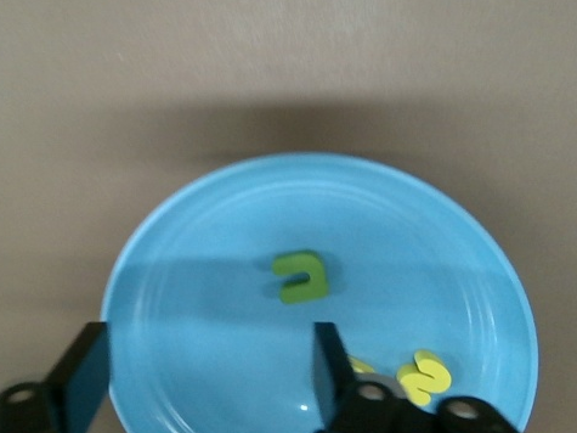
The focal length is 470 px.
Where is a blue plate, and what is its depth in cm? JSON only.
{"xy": [214, 355], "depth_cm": 23.4}
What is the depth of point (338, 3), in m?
0.20
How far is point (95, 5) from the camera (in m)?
0.22
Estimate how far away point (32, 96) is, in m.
0.23
